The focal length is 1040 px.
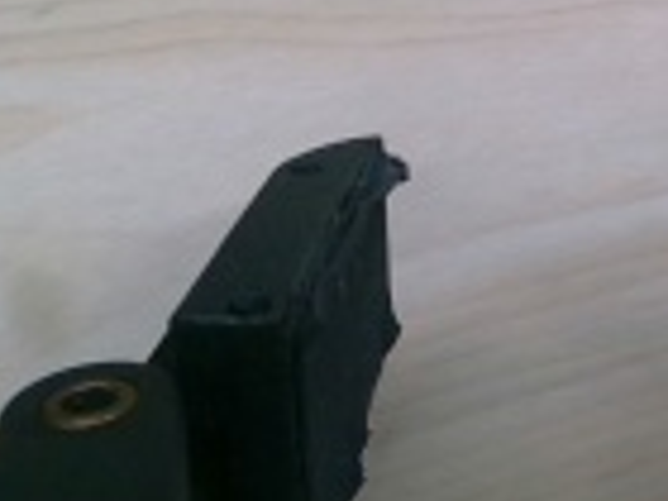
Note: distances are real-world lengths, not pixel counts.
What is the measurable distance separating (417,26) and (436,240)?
31mm

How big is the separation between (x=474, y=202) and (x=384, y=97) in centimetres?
1.9

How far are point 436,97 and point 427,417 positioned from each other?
0.137ft

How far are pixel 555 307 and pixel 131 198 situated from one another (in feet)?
0.17

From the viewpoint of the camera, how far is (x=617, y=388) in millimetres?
119

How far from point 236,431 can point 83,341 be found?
0.170 feet

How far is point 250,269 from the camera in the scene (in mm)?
80

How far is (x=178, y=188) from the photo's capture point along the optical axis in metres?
0.13

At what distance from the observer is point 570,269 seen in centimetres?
12.5

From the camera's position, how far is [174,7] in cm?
13.9

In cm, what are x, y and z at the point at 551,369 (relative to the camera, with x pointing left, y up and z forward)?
(-2.6, -1.4, 12.1)

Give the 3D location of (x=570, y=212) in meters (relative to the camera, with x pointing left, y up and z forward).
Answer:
(-0.030, 0.005, 0.128)

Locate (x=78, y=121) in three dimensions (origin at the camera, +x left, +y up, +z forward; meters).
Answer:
(0.030, 0.016, 0.133)

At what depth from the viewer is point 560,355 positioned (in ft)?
0.40

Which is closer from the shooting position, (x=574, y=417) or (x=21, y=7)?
(x=574, y=417)

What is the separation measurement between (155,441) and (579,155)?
79 millimetres

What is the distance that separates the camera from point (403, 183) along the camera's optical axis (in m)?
0.13

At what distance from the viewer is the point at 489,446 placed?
0.12 metres

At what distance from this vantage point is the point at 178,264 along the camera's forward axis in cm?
12.7
